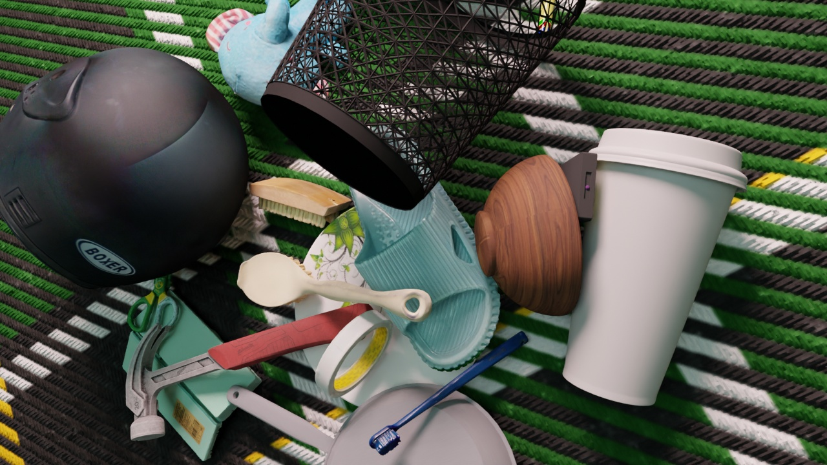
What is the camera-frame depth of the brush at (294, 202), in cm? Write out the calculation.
Edges: (251, 183), (343, 211)
Actual span across the line of sight ≈ 11.4 cm
Span in pixels = sqrt((343 - 251)^2 + (211 - 183)^2) = 96 px
Focal length ≈ 590 px
Distance = focal length * actual span / span in pixels = 590 * 11.4 / 96 = 70.1 cm
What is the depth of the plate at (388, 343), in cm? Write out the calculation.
Edges: (335, 219), (441, 385)
Actual span across the line of sight ≈ 21.7 cm
Span in pixels = sqrt((441 - 335)^2 + (385 - 219)^2) = 197 px
Distance = focal length * actual span / span in pixels = 590 * 21.7 / 197 = 65.0 cm
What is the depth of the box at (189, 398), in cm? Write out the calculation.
Edges: (130, 333), (221, 425)
Actual span across the line of sight ≈ 16.2 cm
Span in pixels = sqrt((221 - 130)^2 + (425 - 333)^2) = 129 px
Distance = focal length * actual span / span in pixels = 590 * 16.2 / 129 = 74.1 cm
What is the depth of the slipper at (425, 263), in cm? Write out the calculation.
Edges: (354, 189), (471, 363)
Actual span across the line of sight ≈ 21.1 cm
Span in pixels = sqrt((471 - 354)^2 + (363 - 189)^2) = 210 px
Distance = focal length * actual span / span in pixels = 590 * 21.1 / 210 = 59.3 cm
